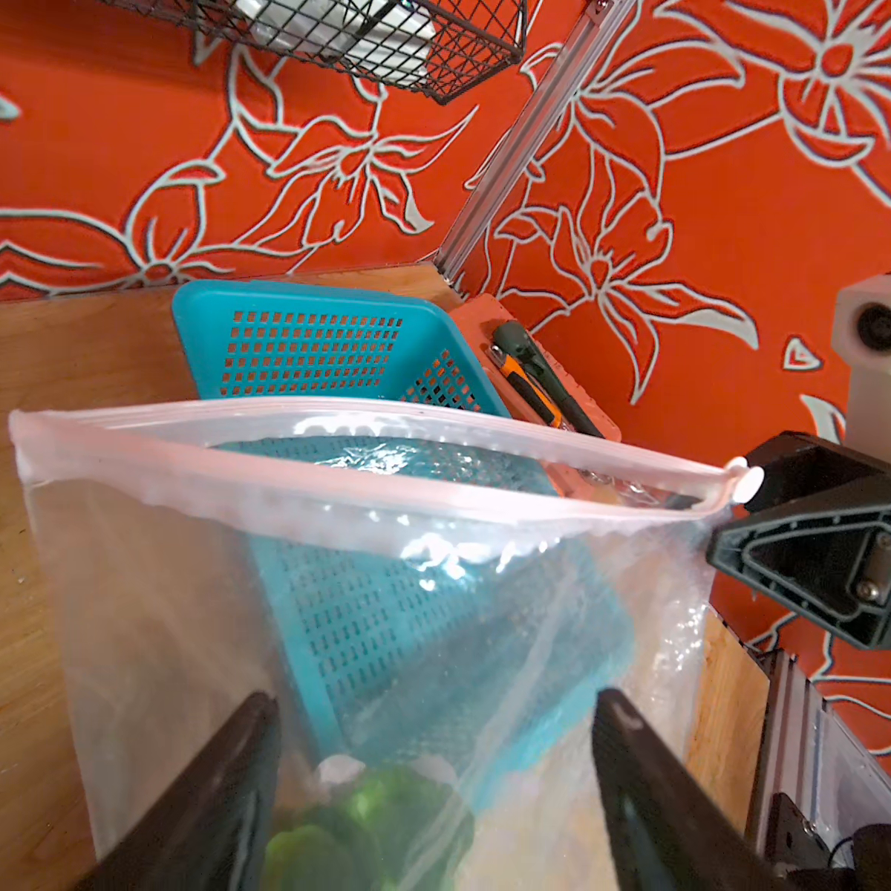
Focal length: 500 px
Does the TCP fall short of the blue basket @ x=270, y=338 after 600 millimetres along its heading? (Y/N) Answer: N
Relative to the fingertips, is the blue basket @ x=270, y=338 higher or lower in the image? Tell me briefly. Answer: The blue basket @ x=270, y=338 is higher in the image.
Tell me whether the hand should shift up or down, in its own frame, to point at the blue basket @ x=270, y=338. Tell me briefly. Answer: It's down.
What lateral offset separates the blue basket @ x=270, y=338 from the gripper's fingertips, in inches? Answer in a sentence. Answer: The left/right gap between the gripper fingers and the blue basket @ x=270, y=338 measures 5.4 inches to the left.
